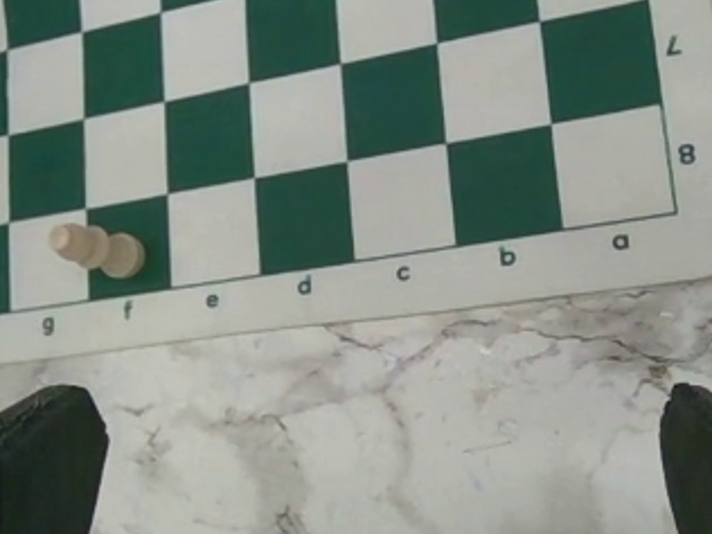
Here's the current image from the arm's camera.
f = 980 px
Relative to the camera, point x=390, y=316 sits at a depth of 34.0 centimeters.
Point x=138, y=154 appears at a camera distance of 38.7 centimeters.
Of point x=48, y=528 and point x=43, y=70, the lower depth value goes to point x=48, y=528.
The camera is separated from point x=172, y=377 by 36.9 centimeters.
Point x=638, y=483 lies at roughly 30.3 centimeters from the camera.
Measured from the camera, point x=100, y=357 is 38.2 centimeters away.
